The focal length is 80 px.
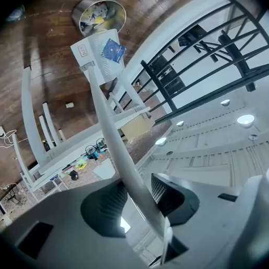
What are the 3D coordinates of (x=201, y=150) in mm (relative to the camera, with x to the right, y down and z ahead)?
(2430, 601, 2308)

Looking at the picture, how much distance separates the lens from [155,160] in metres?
4.548

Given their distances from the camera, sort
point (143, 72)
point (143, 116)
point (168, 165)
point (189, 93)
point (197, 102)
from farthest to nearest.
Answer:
point (189, 93) > point (168, 165) > point (143, 72) > point (197, 102) > point (143, 116)

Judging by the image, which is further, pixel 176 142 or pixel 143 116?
pixel 176 142

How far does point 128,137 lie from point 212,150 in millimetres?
3038

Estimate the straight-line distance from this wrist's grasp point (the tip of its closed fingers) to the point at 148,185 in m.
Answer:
3.476

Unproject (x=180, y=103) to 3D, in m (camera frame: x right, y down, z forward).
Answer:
(3.270, -2.290, 5.001)

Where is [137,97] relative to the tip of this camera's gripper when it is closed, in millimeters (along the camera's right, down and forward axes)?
(8, -375, 534)

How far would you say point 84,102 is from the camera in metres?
1.132

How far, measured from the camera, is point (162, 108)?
21.203 feet

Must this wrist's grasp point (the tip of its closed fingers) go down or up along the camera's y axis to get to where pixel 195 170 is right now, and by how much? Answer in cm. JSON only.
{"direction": "down", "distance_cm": 99.0}

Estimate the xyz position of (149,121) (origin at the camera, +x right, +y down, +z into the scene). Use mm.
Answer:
(121, -105, 633)

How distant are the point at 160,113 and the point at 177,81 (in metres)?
2.772

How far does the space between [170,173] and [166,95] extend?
2546mm

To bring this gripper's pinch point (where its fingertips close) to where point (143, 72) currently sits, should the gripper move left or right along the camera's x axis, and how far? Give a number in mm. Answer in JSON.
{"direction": "right", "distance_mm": 89}

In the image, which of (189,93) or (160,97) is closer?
(189,93)

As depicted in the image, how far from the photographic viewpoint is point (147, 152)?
477.6 centimetres

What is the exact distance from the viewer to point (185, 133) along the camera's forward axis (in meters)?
4.383

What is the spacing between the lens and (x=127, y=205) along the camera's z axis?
8.326ft

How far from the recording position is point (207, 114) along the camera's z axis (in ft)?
12.745

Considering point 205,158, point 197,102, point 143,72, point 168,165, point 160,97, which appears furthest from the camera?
point 160,97

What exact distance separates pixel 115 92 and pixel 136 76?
0.547 meters

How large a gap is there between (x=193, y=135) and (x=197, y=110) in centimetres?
190.9

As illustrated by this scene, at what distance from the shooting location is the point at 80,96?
96.3 cm

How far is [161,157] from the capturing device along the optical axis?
423.7 centimetres

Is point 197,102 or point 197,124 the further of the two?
point 197,124

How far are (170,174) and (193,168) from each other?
79.2 cm
